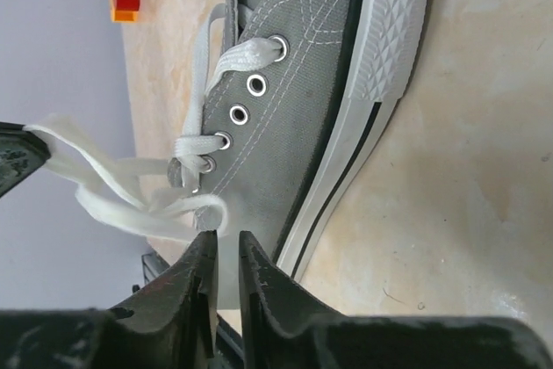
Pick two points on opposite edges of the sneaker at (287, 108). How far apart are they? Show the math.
True size ≈ 13.9 cm
Edges: (127, 230), (425, 4)
Size in pixels = √((425 − 127)² + (230 − 4)²) = 374 px
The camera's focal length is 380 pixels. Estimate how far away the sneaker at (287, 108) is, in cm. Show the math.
Distance = focal length × true size ÷ size in pixels = 380 × 13.9 ÷ 374 = 14.1 cm
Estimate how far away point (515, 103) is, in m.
0.10
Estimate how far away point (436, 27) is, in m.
0.12
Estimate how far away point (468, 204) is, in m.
0.12
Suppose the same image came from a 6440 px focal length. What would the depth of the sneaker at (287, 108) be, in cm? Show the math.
Distance = focal length × true size ÷ size in pixels = 6440 × 13.9 ÷ 374 = 239.3 cm
